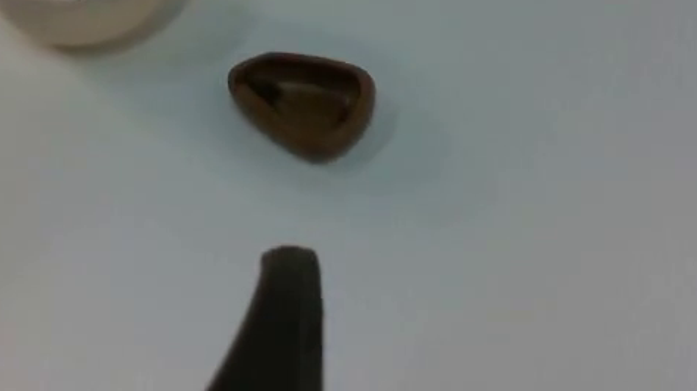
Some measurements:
The cup at 302,103 has a width of 3.5in.
From the lens, the cup at 302,103 is about 22.4in away.
